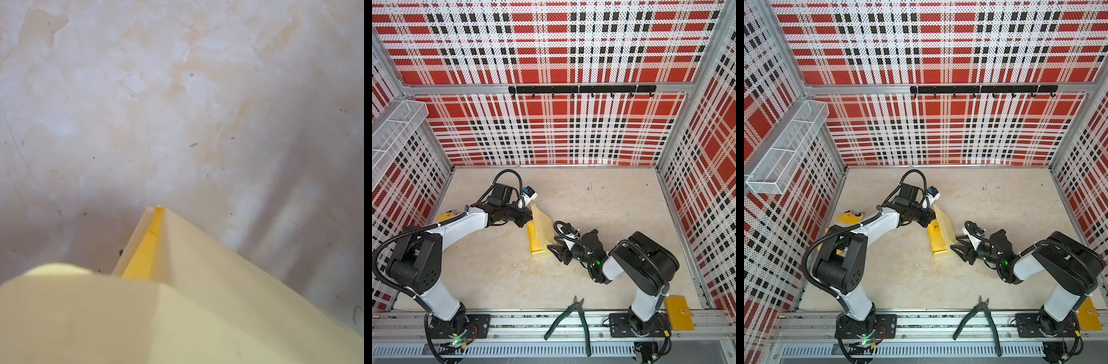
> The spot at column 180, row 178: less than 50 cm from camera? Reply YES or NO.
YES.
> Could you check which is nearer to the camera, the spot at column 253, row 102 or the spot at column 69, row 173? Use a full sentence.
Between the spot at column 253, row 102 and the spot at column 69, row 173, the one closer to the camera is the spot at column 69, row 173.
> By what amount is the spot at column 347, row 272 deeper than the spot at column 105, row 170? Use a full sentence.
Depth-wise, the spot at column 347, row 272 exceeds the spot at column 105, row 170 by 3.8 cm.
> what depth is the spot at column 138, row 98 at
Use a full sentence.
By my estimate, the spot at column 138, row 98 is 23.2 cm from the camera.
> How far away from the viewer does the spot at column 315, row 50 sit? Use a full sentence.
The scene depth at the spot at column 315, row 50 is 30.8 cm.
> Measure how far the spot at column 105, row 170 and the spot at column 180, row 178 are from each other. Use a full sentence.
The spot at column 105, row 170 and the spot at column 180, row 178 sit about 5.3 cm from each other.
> How long would a straight line from the spot at column 138, row 98 to the spot at column 315, row 50 be? Use a full sentence.
The Euclidean distance from the spot at column 138, row 98 to the spot at column 315, row 50 measures 18.4 cm.
